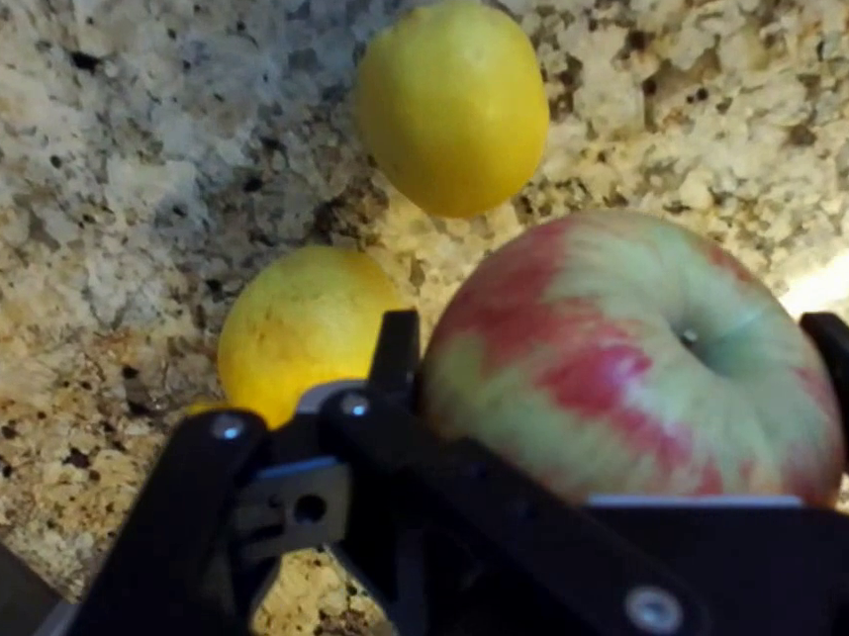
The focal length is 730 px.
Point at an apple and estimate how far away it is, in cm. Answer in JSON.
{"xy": [621, 362], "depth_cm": 11.4}
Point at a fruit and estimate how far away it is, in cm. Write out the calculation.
Location: (450, 85)
Edges: (422, 8), (482, 212)
Span in pixels = √((482 − 422)² + (212 − 8)²) = 213 px
Real span ≈ 5.9 cm
Distance = focal length × real span ÷ span in pixels = 730 × 5.9 ÷ 213 = 20.2 cm
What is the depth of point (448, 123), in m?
0.192
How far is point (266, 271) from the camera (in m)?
0.240
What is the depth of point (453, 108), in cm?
19.1
